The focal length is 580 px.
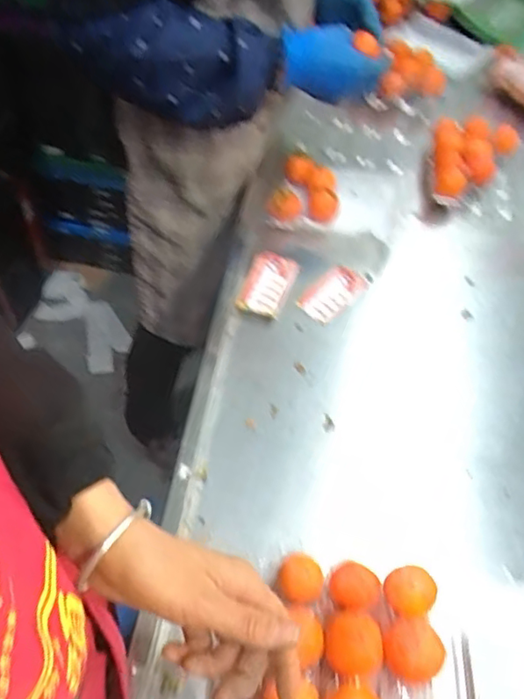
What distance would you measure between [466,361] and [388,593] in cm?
34.6

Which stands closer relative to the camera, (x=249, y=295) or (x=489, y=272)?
(x=249, y=295)

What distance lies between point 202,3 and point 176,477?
1.690 feet

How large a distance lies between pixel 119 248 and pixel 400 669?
1473 mm

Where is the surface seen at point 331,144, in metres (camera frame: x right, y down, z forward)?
(0.105, -0.311, 0.902)

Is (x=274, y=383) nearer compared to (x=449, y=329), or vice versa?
(x=274, y=383)

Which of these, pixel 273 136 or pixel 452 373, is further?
pixel 273 136

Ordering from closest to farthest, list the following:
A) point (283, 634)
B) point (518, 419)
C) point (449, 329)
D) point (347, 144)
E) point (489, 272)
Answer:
point (283, 634) < point (518, 419) < point (449, 329) < point (489, 272) < point (347, 144)

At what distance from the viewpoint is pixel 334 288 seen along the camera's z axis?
0.765 metres

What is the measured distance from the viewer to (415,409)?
0.659 meters

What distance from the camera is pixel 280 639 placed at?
33.4 cm

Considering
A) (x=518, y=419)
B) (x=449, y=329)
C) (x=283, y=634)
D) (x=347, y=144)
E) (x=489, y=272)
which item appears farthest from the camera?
(x=347, y=144)

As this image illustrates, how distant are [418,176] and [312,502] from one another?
0.536 meters

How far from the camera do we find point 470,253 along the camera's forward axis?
0.825 meters

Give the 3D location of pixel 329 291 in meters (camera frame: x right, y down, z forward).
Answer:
(0.088, -0.075, 0.761)

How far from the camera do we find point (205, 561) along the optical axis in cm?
34.6

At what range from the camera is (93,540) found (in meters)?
0.336

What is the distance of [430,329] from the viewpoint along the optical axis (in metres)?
0.732

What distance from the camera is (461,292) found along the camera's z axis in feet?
2.557

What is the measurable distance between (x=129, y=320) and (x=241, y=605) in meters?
1.447

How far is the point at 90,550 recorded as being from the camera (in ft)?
1.108

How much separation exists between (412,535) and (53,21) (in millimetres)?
1072

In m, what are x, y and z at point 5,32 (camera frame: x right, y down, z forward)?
(-0.507, -0.623, 1.167)
